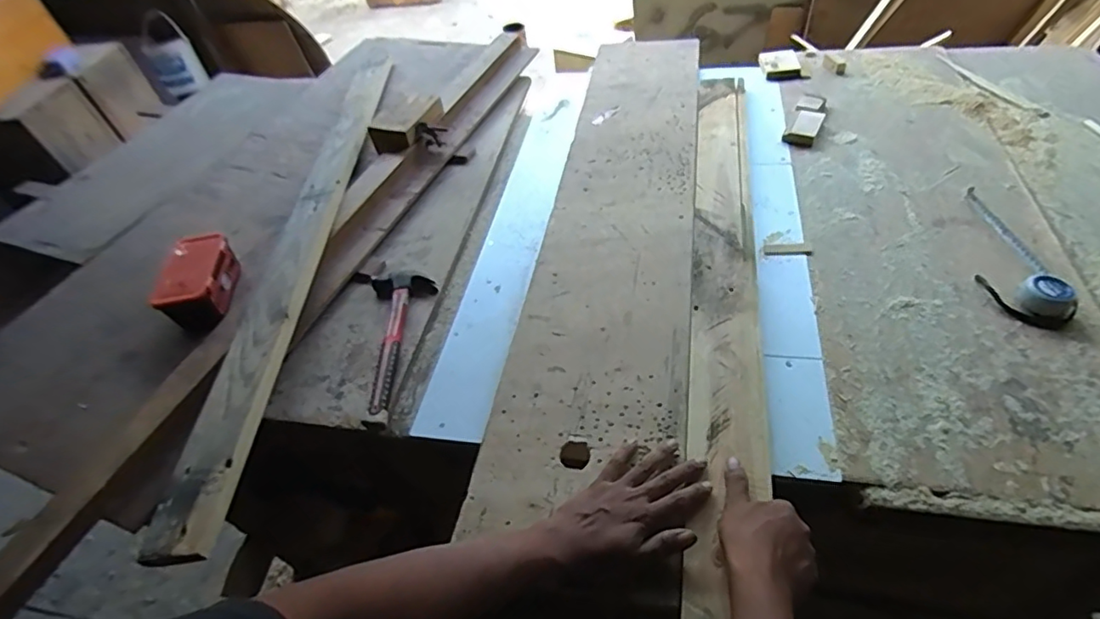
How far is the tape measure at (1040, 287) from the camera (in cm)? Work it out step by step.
Edge pixels: (965, 197), (1077, 310)
True span ≈ 21.4 cm
Span in pixels = √((1077 - 965)² + (310 - 197)²) = 159 px
Focal length ≈ 570 px
Depth = focal length · true span / span in pixels = 570 · 21.4 / 159 = 76.7 cm
